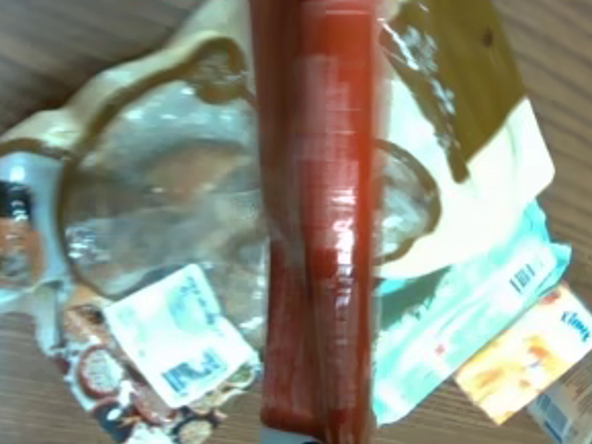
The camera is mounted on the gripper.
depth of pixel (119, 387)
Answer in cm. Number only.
26.2
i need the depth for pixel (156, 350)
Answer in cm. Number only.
25.8
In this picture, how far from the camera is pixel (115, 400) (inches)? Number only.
10.4
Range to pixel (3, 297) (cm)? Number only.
23.8
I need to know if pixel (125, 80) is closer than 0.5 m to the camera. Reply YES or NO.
YES
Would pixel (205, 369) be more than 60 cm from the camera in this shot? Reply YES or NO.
NO
